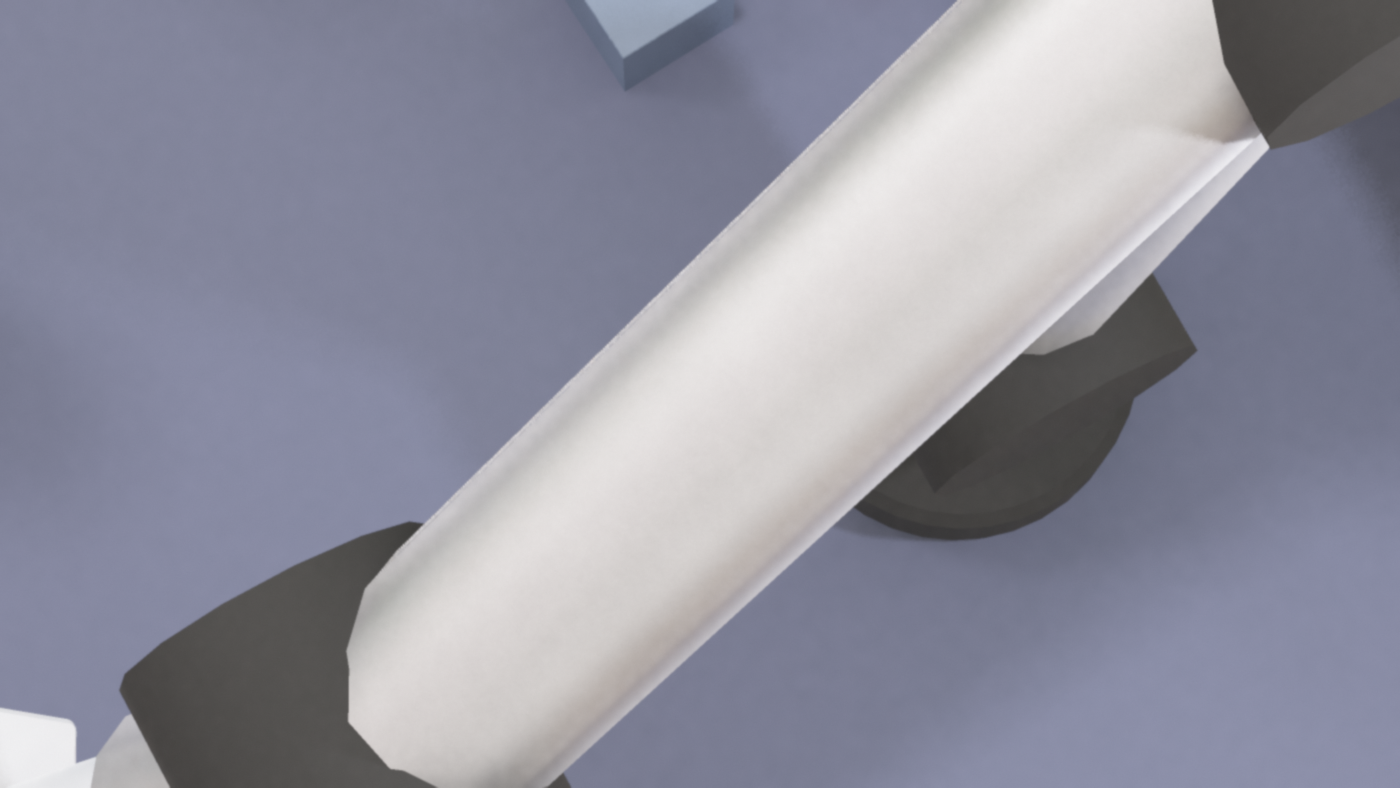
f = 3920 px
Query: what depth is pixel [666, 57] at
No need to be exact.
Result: Approx. 4 ft
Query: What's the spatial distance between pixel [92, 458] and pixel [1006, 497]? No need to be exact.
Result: Approx. 1 ft
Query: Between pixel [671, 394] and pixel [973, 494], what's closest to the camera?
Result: Pixel [671, 394]
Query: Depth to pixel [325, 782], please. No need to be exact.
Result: Approx. 3 ft
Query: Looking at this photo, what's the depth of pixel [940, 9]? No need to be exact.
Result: Approx. 4 ft
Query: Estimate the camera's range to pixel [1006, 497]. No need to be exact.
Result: Approx. 4 ft
